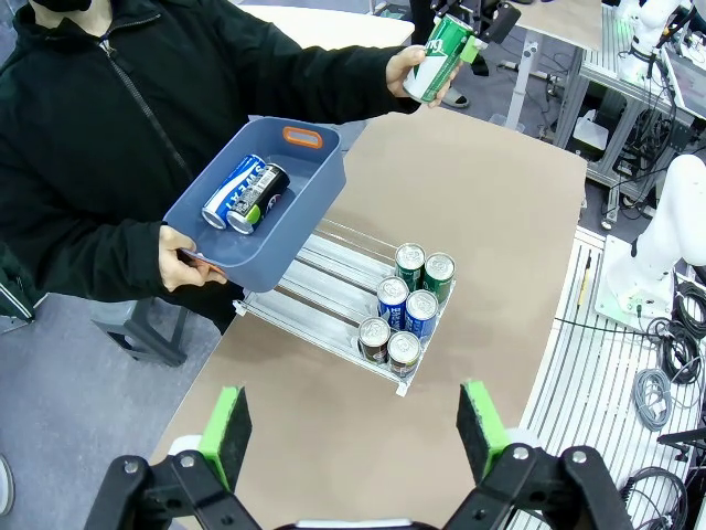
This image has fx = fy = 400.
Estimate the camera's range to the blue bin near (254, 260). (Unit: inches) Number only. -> 20.4
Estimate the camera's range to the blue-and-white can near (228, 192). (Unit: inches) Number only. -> 23.8
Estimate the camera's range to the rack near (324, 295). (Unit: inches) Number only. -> 31.3
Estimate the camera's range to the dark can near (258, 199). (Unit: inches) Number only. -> 23.5
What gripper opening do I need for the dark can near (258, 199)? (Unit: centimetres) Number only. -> 5.0
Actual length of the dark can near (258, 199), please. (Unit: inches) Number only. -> 4.8
